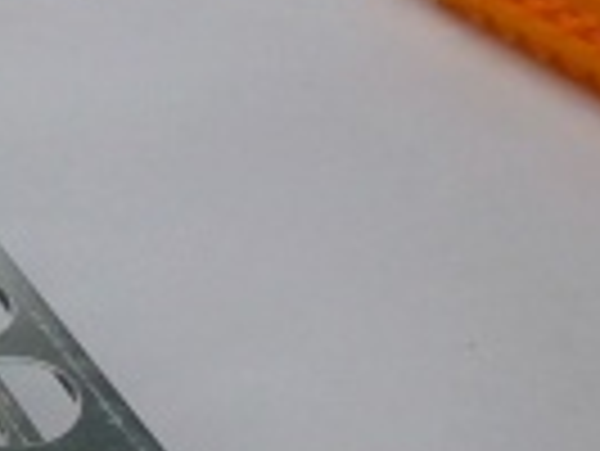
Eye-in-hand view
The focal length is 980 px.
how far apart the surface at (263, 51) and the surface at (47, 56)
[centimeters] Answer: 9.9 centimeters.
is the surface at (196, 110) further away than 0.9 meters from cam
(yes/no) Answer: No.
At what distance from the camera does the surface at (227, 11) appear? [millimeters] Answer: 475 millimeters.
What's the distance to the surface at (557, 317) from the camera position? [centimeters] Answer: 32.0 centimeters.
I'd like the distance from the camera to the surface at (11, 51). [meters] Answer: 0.398 meters.
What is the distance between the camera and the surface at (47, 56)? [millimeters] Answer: 400 millimeters.
